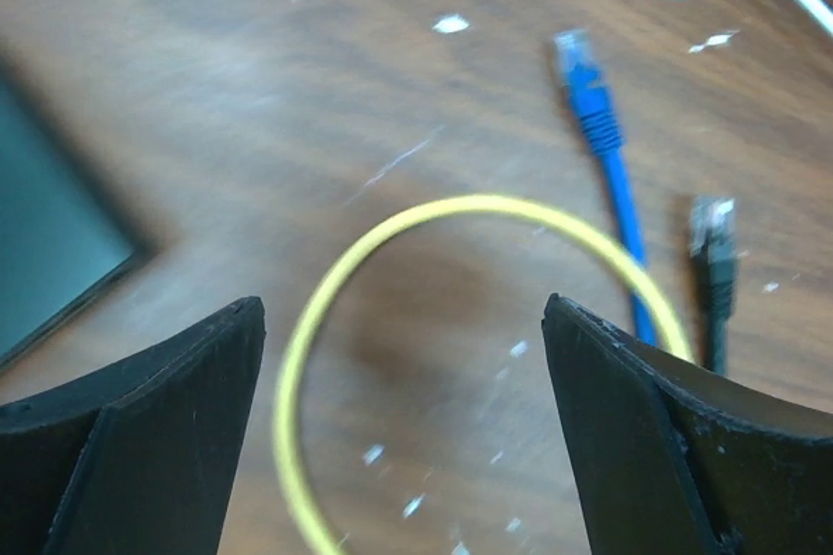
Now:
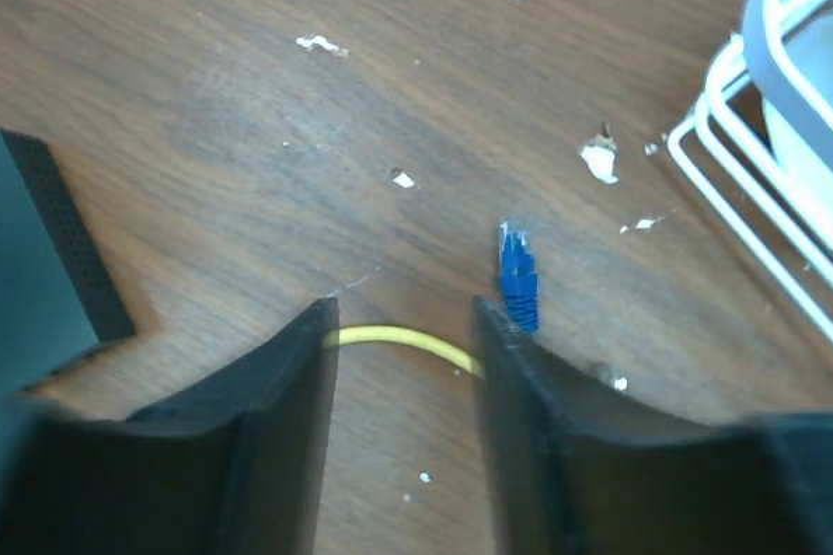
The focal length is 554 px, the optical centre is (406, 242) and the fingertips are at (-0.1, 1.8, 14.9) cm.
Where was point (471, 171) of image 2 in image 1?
[526, 4]
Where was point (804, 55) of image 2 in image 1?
out of view
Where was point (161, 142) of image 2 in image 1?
[146, 14]
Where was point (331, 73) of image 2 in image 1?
out of view
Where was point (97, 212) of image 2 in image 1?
[79, 113]
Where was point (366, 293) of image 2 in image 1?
[429, 159]
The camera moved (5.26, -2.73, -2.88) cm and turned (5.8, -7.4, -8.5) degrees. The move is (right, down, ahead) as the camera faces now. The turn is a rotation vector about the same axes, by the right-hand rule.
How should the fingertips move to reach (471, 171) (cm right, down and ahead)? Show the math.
In image 1: (526, 4)
Lens distortion: small
With the camera's turn undone = (526, 4) rotated by (-5.8, 7.4, 8.5) degrees = (628, 85)
Shift in x = 628 - 471 = 157 px
Pixels from centre = 628 - 406 = 222 px
Depth = (focal length · move right - pixels from centre · move ahead) / shift = (554 · 5.26 - 222 · (-2.88)) / 157 = (2914.04 - (-639.36)) / 157 = 3553.4 / 157 = 22.6 cm
Right of the camera = (x - centre x) · depth / focal length = (471 - 406) · 22.6 / 554 = 2.7 cm
Down from the camera = (y - centre y) · depth / focal length = (171 - 242) · 22.6 / 554 = -2.9 cm
From the fingertips = (right, down, depth) - fingertips = (2.7, -2.9, 22.6) - (-0.1, 1.8, 14.9) = (2.8, -4.7, 7.7) cm
Would closing now pinch that exact spot? no
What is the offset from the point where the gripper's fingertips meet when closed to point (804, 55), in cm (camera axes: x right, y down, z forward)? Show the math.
In image 1: out of view, so can't triangulate
Depth by eye ≈ 15.2 cm
Right of the camera ≈ 11.1 cm
Down from the camera ≈ -5.2 cm
From the fingertips = (right, down, depth) - fingertips = (11.1, -5.2, 15.2) - (-0.1, 1.8, 14.9) = (11.2, -7.0, 0.3) cm
Would closing now pinch that exact spot? no
